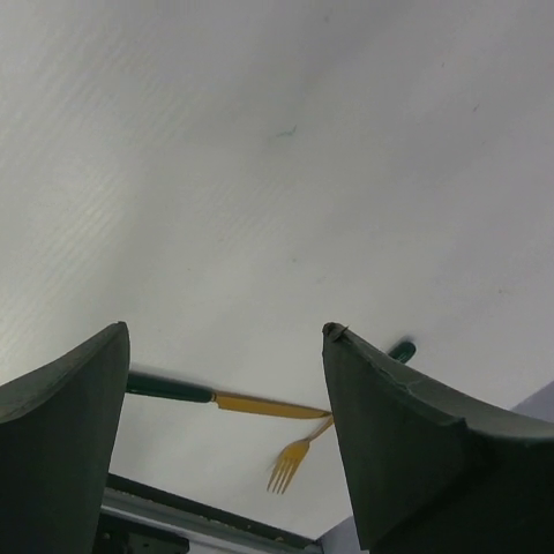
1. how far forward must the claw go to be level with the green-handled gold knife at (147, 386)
Around 0.067 m forward.
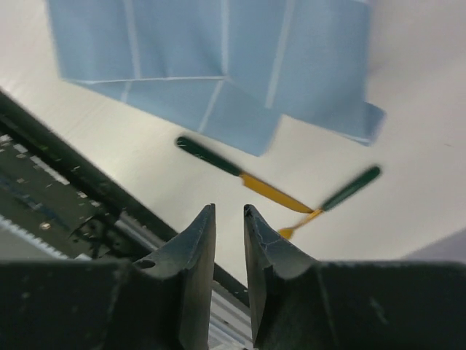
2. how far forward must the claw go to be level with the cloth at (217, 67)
Around 0.172 m forward.
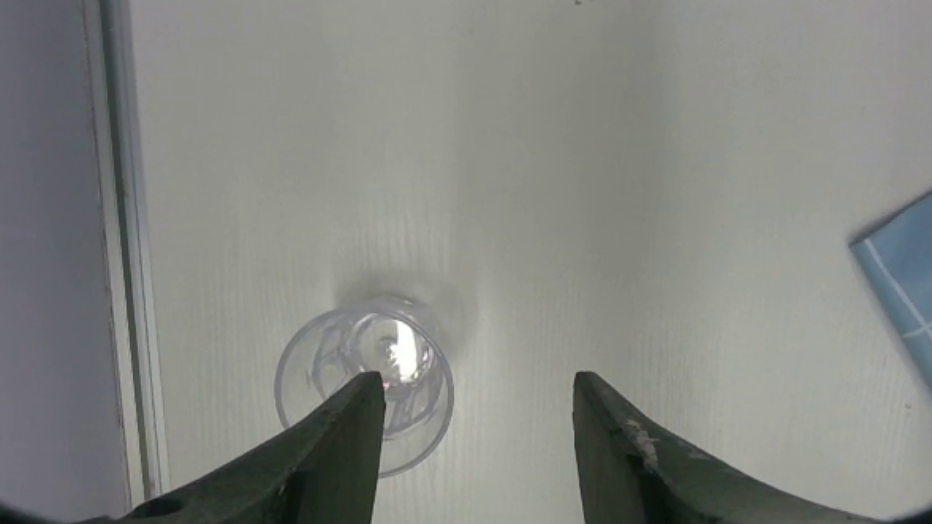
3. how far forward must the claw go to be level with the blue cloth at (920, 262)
Around 0.166 m forward.
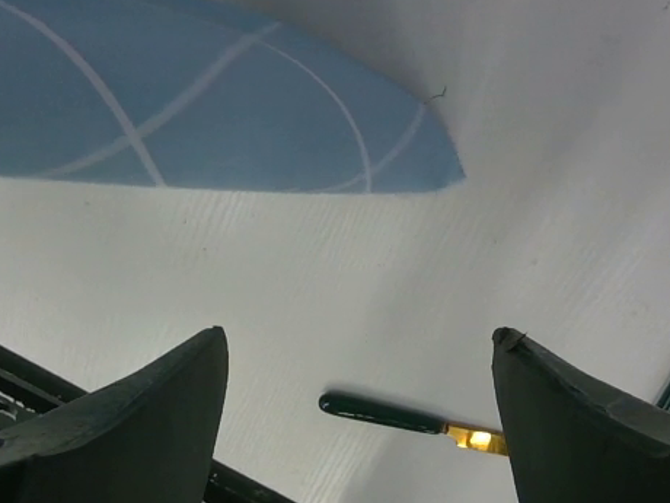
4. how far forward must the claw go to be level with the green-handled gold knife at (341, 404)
Around 0.089 m forward.
